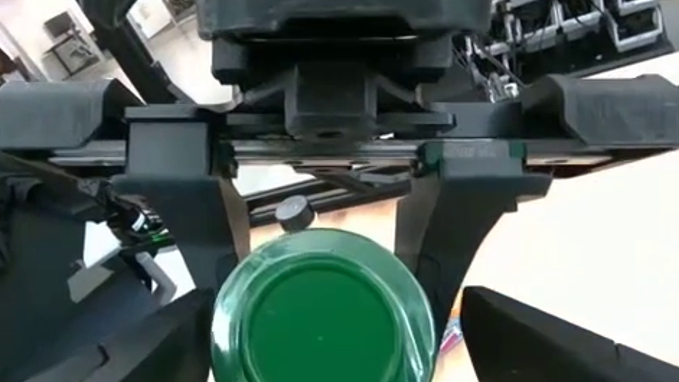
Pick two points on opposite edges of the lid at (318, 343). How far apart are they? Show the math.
True size ≈ 4.4 cm
Edges: (212, 328), (434, 360)
Size in pixels = √((434 - 212)² + (360 - 328)²) = 224 px
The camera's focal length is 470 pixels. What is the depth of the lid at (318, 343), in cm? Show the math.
Depth = focal length · true size / size in pixels = 470 · 4.4 / 224 = 9.2 cm
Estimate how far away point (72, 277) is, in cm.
149.3
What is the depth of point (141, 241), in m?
0.881
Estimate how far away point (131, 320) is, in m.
1.318
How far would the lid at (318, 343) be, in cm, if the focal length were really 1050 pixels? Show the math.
Depth = focal length · true size / size in pixels = 1050 · 4.4 / 224 = 20.6 cm
